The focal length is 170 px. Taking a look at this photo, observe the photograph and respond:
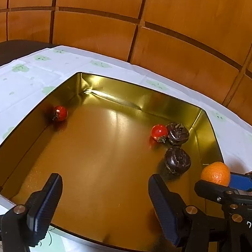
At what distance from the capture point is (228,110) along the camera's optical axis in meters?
0.51

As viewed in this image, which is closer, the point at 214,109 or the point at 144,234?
the point at 144,234

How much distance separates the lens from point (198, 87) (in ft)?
1.77

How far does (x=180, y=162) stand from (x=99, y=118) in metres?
0.16

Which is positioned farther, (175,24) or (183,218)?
(175,24)

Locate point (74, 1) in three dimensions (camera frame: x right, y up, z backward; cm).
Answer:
(-18.3, 49.3, -49.6)

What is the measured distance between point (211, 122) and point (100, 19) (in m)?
0.51

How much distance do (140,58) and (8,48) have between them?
1.750 feet

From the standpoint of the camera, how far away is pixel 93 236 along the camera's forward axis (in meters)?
0.15

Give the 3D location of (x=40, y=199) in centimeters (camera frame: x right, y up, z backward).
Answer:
(-4.6, -4.0, -7.6)

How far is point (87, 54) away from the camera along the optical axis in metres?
0.54

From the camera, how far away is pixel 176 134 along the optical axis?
0.28 meters

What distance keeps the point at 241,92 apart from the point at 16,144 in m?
0.64

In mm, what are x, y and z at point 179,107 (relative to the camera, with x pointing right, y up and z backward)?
(110, 38, -327)

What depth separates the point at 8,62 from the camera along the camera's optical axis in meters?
0.40

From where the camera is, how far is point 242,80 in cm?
45.6

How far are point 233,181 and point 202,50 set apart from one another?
1.458ft

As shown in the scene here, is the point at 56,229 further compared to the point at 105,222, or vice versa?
the point at 105,222

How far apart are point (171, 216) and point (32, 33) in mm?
882

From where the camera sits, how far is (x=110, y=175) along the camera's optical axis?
8.41 inches

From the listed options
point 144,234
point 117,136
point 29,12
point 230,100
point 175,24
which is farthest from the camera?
point 29,12

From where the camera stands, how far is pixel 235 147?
0.35 meters

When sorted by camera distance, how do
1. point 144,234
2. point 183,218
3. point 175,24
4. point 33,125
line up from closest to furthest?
point 183,218
point 144,234
point 33,125
point 175,24
